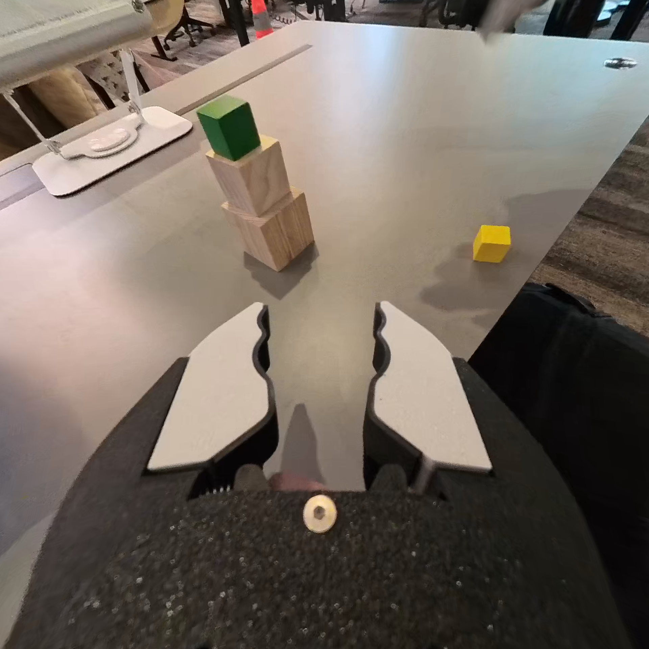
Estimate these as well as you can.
Input: How far into the scene is the spot at pixel (x=29, y=305), counting from the camera? Measure in centimetres. Digits only.
Output: 26.8
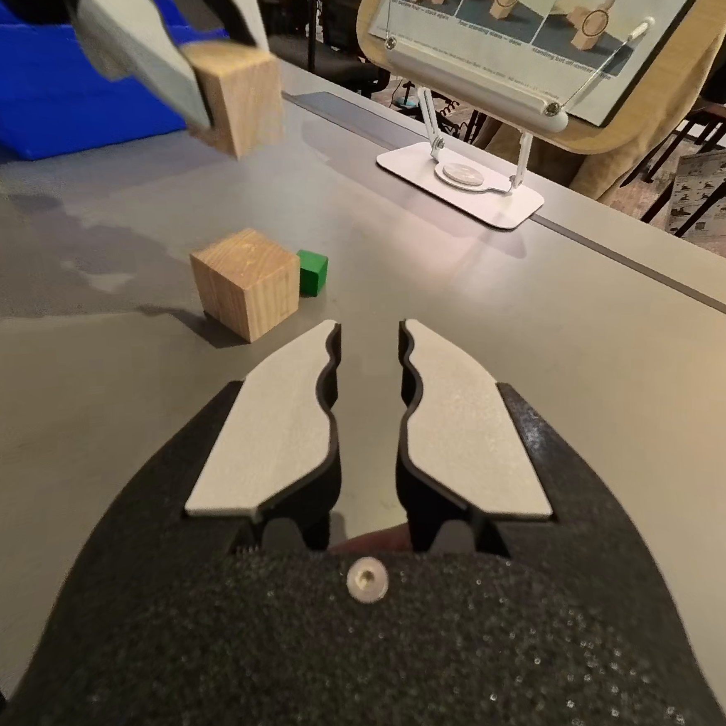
Input: How far into the scene is the spot at pixel (x=243, y=442), counting from the camera? Measure in centimetres. Digits only.
Output: 7.7
